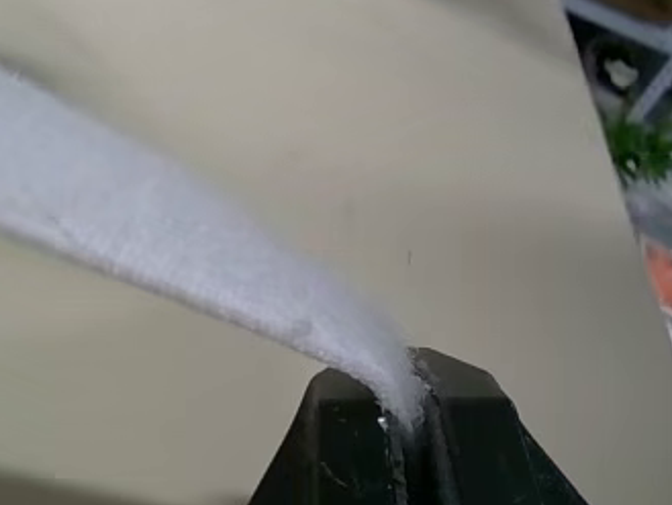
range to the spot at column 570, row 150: 20.7cm
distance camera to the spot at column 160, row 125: 15.7cm
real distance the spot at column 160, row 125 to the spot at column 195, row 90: 1.4cm
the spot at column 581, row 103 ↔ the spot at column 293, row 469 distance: 18.1cm
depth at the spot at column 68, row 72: 15.7cm
